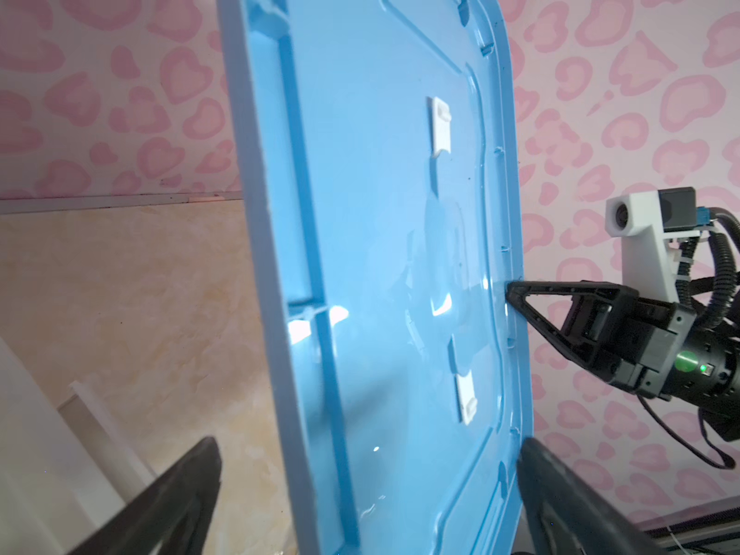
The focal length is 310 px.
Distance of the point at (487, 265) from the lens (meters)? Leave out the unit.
0.239
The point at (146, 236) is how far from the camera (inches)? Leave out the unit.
17.8
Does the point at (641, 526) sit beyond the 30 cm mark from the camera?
Yep
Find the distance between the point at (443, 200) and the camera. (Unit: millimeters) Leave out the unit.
164
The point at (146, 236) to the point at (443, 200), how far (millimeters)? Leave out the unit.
466
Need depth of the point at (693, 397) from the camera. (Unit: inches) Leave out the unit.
9.4
